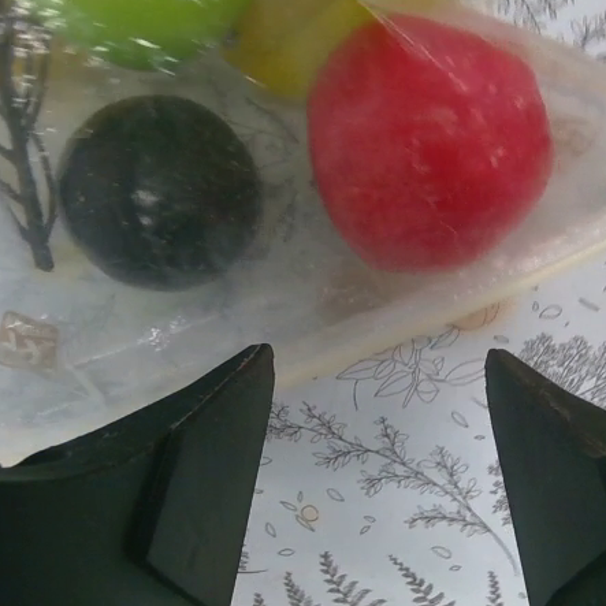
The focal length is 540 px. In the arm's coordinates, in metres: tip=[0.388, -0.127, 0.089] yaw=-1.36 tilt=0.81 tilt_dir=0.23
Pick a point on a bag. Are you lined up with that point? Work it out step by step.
Bag: pixel (319, 185)
Where the gripper would land if lowered straight down: (383, 328)
Error right in the picture ≈ -0.017 m
Error up in the picture ≈ 0.049 m
Picture right, in the arm's axes = (cos(yaw), sin(yaw)) = (cos(-1.36), sin(-1.36)) = (0.209, -0.978)
Picture up, in the arm's axes = (-sin(yaw), cos(yaw)) = (0.978, 0.209)
Move = error right × picture right + error up × picture up = -0.017 × (0.209, -0.978) + 0.049 × (0.978, 0.209) = (0.044, 0.027) m
Goal = tip + move = (0.388, -0.127) + (0.044, 0.027) = (0.432, -0.100) m
Length of the move = √(0.044² + 0.027²) = 0.052 m
Lined up (within 0.02 m)? 0.052 ≥ 0.02, so no
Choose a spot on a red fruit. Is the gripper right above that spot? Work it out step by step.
Red fruit: pixel (431, 141)
Where the gripper would land if lowered straight down: (383, 328)
Error right in the picture ≈ 0.013 m
Error up in the picture ≈ 0.057 m
Picture right, in the arm's axes = (cos(yaw), sin(yaw)) = (cos(-1.36), sin(-1.36)) = (0.209, -0.978)
Picture up, in the arm's axes = (-sin(yaw), cos(yaw)) = (0.978, 0.209)
Move = error right × picture right + error up × picture up = 0.013 × (0.209, -0.978) + 0.057 × (0.978, 0.209) = (0.058, -0.001) m
Goal = tip + move = (0.388, -0.127) + (0.058, -0.001) = (0.446, -0.128) m
Length of the move = √(0.058² + (-0.001)²) = 0.058 m
Lined up (within 0.02 m)? 0.058 ≥ 0.02, so no
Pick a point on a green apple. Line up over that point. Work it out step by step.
Green apple: pixel (140, 14)
Where the gripper would land if lowered straight down: (383, 328)
Error right in the picture ≈ -0.054 m
Error up in the picture ≈ 0.083 m
Picture right, in the arm's axes = (cos(yaw), sin(yaw)) = (cos(-1.36), sin(-1.36)) = (0.209, -0.978)
Picture up, in the arm's axes = (-sin(yaw), cos(yaw)) = (0.978, 0.209)
Move = error right × picture right + error up × picture up = -0.054 × (0.209, -0.978) + 0.083 × (0.978, 0.209) = (0.070, 0.070) m
Goal = tip + move = (0.388, -0.127) + (0.070, 0.070) = (0.458, -0.057) m
Length of the move = √(0.070² + 0.070²) = 0.099 m
Lined up before the move (within 0.02 m)? 0.099 ≥ 0.02, so no
